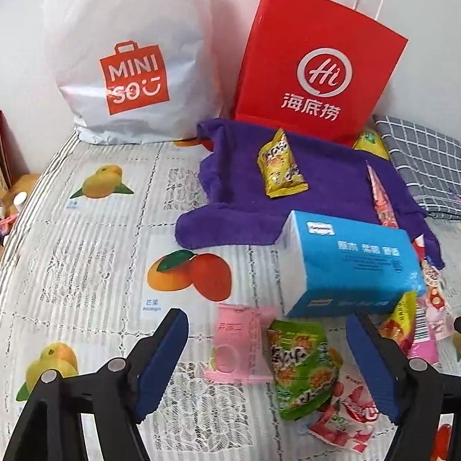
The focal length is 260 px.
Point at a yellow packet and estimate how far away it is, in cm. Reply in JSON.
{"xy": [280, 164], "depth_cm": 31.8}
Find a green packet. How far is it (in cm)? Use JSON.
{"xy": [303, 367], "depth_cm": 17.6}
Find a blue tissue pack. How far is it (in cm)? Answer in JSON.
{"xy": [349, 267], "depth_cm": 22.0}
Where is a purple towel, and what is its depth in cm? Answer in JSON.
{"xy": [238, 189], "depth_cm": 32.3}
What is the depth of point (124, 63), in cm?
22.8
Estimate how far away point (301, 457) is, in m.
0.16
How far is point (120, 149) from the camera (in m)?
0.32
